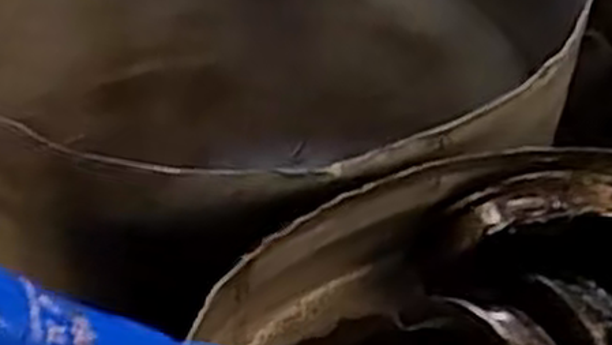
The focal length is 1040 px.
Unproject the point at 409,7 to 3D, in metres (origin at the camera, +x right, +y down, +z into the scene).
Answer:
(0.107, -0.171, 1.070)

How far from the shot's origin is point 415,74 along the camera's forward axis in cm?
102.0

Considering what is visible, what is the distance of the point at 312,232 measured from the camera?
63.3 centimetres

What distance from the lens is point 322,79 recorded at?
104.0cm

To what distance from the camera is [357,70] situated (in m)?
1.04

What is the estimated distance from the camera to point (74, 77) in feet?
3.42

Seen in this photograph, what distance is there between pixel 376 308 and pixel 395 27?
451 millimetres

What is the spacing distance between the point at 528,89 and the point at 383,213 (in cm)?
14.8

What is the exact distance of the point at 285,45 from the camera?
106.7cm

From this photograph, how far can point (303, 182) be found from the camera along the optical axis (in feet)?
2.13

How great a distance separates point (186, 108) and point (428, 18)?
267mm

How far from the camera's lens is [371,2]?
1.08 metres

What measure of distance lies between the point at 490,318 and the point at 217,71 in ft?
1.73

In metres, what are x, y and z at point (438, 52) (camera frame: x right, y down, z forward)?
(0.131, -0.119, 1.028)

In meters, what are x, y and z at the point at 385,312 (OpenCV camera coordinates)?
(0.050, 0.088, 0.674)

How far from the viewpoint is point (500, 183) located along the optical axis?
67.4 cm
